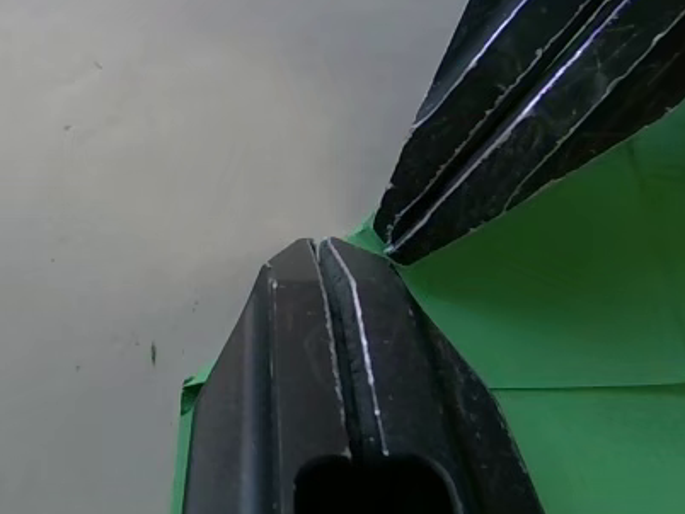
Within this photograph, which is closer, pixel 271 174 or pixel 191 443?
pixel 191 443

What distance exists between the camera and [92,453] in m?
0.09

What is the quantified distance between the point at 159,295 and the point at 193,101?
39 mm

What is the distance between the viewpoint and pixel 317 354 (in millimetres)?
68

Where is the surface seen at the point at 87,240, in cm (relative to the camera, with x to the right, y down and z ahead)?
(-4.0, -0.2, 10.3)

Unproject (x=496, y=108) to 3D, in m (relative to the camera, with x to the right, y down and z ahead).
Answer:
(0.020, -0.019, 0.089)

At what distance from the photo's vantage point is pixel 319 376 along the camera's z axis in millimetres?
66

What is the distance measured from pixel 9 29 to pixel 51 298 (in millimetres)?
61

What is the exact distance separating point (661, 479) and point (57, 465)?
0.08m

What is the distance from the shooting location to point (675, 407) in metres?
0.10

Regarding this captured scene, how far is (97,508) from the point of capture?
83 mm

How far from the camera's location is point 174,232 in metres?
0.10

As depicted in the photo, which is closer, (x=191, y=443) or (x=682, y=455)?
(x=191, y=443)

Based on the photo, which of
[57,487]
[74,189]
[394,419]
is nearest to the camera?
[394,419]

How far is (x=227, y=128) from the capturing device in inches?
4.54

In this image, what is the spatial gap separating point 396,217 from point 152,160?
0.141ft

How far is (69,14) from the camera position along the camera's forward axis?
0.414ft

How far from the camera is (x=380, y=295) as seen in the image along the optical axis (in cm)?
7.6

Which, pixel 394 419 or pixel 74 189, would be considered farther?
pixel 74 189

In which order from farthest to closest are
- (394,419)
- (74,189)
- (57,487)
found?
(74,189)
(57,487)
(394,419)

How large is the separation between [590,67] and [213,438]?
0.06 meters

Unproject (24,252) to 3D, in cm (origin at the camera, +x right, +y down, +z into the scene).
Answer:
(-5.0, -0.1, 10.1)

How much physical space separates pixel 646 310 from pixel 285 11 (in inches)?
3.28
